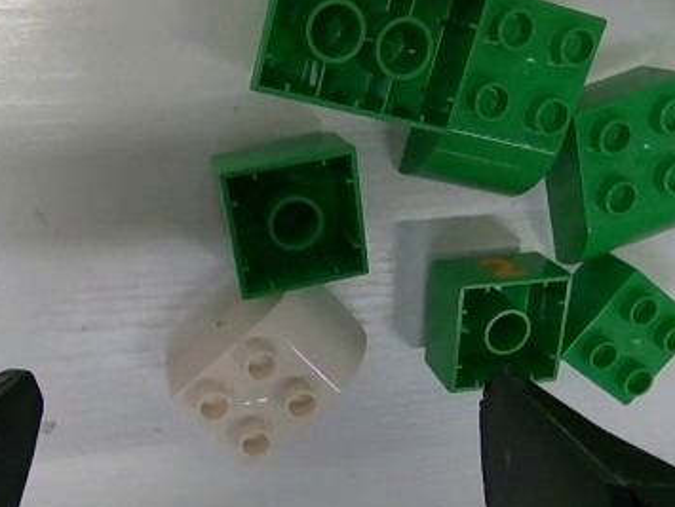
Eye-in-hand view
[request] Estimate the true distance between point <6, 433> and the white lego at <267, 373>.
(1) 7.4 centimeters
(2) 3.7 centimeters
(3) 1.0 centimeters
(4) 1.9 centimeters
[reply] 1
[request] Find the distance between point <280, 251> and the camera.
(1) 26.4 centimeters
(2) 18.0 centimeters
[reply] 2
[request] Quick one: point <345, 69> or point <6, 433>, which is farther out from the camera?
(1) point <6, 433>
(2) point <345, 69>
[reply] 2
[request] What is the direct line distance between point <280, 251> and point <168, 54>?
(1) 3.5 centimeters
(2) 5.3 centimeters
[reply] 2
